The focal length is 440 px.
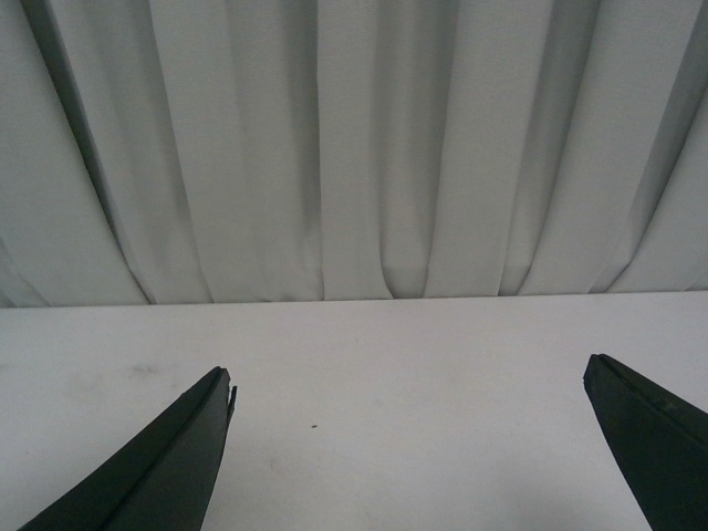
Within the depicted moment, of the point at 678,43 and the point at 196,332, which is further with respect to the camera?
the point at 196,332

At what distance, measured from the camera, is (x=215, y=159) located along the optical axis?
0.447 m

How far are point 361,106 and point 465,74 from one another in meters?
0.100

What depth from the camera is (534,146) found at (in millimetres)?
461

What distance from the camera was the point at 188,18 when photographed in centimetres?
37.4

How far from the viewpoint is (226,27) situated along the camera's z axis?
0.380 m

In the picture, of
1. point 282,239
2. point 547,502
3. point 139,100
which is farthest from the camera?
point 282,239

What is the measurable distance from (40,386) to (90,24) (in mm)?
365

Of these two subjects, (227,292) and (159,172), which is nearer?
(159,172)

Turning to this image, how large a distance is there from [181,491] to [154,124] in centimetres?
44.1

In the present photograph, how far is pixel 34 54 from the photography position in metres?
0.406

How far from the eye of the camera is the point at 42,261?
0.535m

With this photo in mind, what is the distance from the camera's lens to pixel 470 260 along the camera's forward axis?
21.06 inches

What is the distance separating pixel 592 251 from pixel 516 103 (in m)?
0.222

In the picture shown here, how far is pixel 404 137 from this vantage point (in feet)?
1.481

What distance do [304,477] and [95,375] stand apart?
10.73 inches

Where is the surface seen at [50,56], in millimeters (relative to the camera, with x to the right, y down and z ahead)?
(-291, -205, 417)

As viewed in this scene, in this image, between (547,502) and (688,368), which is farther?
(688,368)

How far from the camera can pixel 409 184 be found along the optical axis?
0.482 metres

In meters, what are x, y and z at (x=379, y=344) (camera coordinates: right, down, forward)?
(0.030, 0.086, 0.513)

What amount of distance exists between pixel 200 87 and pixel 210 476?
398 mm

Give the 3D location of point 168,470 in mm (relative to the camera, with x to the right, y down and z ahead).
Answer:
(-31, 33, 73)

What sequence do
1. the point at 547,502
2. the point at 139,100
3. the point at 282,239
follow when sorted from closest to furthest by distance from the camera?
the point at 547,502, the point at 139,100, the point at 282,239
